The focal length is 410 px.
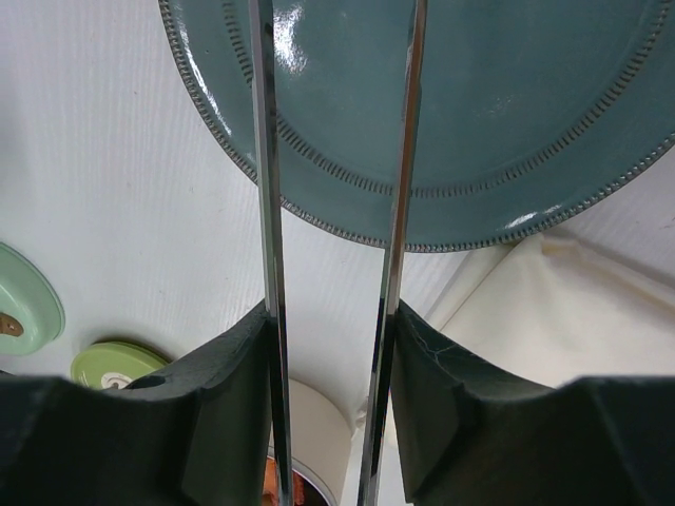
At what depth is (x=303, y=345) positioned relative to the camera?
0.937 feet

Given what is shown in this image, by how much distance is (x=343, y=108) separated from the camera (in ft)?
0.623

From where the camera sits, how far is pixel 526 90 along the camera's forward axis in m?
0.168

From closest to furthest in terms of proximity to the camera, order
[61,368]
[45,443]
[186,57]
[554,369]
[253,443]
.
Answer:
[45,443] < [253,443] < [186,57] < [554,369] < [61,368]

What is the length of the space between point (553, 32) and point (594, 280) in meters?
0.110

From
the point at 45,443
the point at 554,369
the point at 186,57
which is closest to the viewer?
the point at 45,443

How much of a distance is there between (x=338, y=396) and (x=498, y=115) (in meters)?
0.219

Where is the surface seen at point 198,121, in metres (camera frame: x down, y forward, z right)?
(-0.071, 0.220, -0.074)

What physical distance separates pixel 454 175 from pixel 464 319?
80 millimetres

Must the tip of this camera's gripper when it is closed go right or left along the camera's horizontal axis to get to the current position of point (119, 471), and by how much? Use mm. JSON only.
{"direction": "left", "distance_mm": 20}

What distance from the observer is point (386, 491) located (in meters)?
0.353

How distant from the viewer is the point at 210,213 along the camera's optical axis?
24.8 centimetres

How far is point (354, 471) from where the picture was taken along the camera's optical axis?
0.350 metres

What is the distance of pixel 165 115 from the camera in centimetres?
22.2

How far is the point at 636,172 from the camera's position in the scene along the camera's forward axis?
0.165 m

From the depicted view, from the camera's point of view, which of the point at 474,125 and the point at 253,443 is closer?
the point at 253,443

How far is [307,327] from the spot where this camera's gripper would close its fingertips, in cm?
13.2

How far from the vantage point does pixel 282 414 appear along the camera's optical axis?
125 millimetres

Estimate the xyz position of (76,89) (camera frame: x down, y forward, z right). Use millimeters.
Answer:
(-92, 227, -145)

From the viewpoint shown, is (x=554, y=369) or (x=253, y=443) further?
(x=554, y=369)

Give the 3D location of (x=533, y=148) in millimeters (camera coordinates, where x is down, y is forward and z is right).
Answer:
(-46, 178, 85)

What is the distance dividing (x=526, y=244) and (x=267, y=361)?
0.143m

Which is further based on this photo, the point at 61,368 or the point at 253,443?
the point at 61,368

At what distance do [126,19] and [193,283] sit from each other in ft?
0.516

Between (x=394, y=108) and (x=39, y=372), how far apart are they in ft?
1.356

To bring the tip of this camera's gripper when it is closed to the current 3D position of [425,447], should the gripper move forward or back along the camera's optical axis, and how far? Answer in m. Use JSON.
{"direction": "back", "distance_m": 0.072}

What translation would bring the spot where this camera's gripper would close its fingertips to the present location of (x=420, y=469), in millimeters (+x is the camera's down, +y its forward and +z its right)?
(27, -67, 19)
